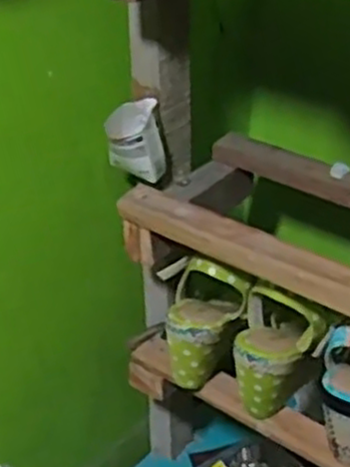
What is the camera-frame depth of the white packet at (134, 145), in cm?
77.5
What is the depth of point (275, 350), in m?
0.714
